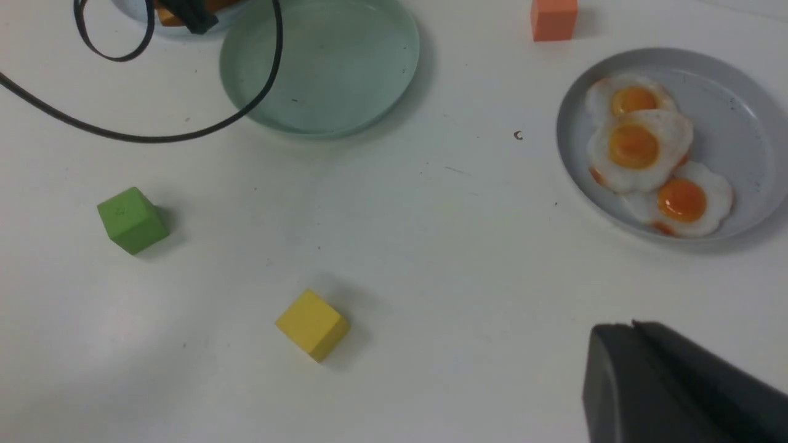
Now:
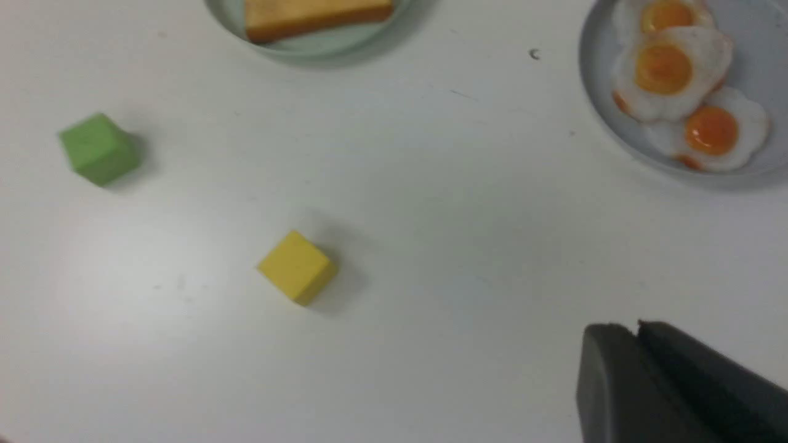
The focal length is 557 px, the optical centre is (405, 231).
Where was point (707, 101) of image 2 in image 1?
[674, 174]
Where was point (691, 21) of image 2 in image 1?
[655, 105]
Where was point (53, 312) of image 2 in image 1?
[83, 370]
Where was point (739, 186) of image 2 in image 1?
[708, 247]
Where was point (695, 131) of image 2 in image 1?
[667, 201]
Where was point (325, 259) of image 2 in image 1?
[338, 316]
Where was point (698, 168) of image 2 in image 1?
[673, 234]
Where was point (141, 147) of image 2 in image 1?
[170, 219]
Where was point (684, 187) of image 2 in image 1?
[660, 249]
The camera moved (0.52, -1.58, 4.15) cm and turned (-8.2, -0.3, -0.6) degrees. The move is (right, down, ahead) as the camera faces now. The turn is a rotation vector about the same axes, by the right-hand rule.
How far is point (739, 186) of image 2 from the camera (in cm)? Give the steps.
Same point in image 1: (708, 247)
Lens distortion: small
Without the rotation = (708, 247) rotated by (8.2, 0.3, 0.6) degrees = (714, 170)
Shift in x = 714 − 739 = -25 px
Pixels from centre = 714 − 405 = 309 px
Depth = (focal length × move right − pixels from centre × move ahead) / shift = (557 × 0.52 − 309 × 4.15) / (-25) = (289.64 − 1282.35) / (-25) = -992.71 / (-25) = 39.7 cm
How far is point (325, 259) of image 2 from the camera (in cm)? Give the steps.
Same point in image 1: (338, 316)
Lens distortion: small
Without the rotation = (338, 316) rotated by (8.2, 0.3, 0.6) degrees = (341, 235)
Shift in y = 235 − 259 = -24 px
Pixels from centre = 235 − 231 = 4 px
Depth = (focal length × move down − pixels from centre × move ahead) / shift = (557 × (-1.58) − 4 × 4.15) / (-24) = (-880.06 − 16.6) / (-24) = -896.66 / (-24) = 37.4 cm
